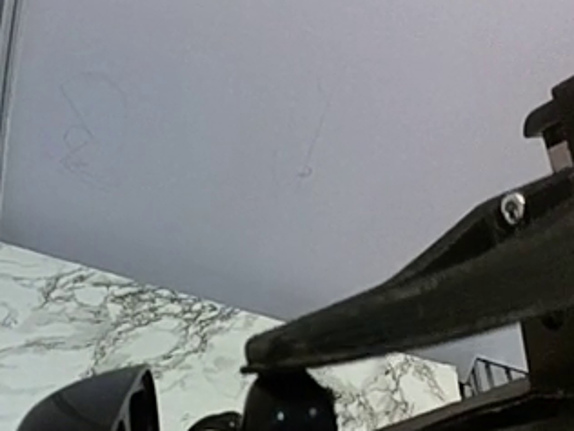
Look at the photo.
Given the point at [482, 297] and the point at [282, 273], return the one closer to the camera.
the point at [482, 297]

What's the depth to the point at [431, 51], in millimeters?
about 695 mm

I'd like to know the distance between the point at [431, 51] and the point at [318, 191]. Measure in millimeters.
about 218 mm

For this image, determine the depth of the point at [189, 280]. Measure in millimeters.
about 809 mm

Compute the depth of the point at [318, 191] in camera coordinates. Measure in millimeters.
about 754 mm

